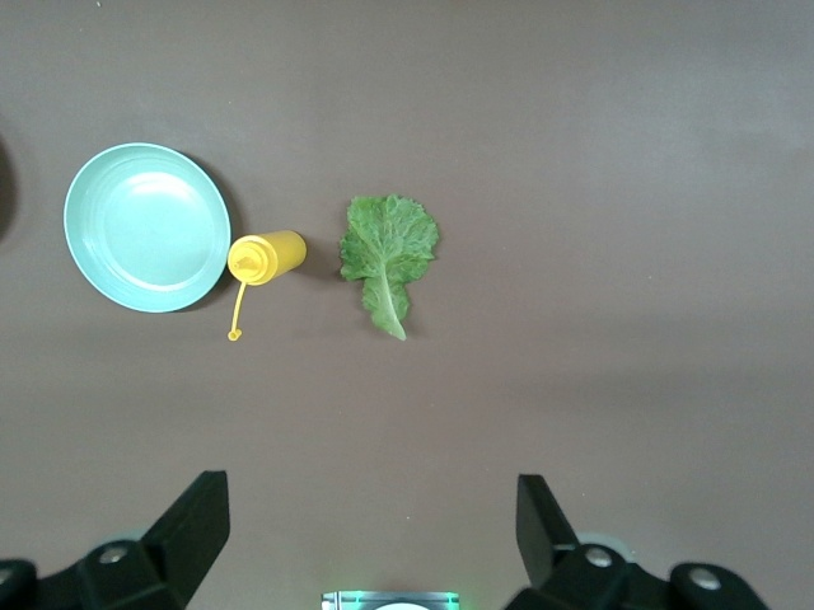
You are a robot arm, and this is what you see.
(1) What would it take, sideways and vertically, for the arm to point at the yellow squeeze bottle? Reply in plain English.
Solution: 12.4 centimeters left and 7.1 centimeters up in the end effector's frame.
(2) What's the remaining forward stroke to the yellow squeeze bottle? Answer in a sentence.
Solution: I'd say 30.3 centimeters.
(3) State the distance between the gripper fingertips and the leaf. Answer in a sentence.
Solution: The leaf is 43.8 centimeters away.
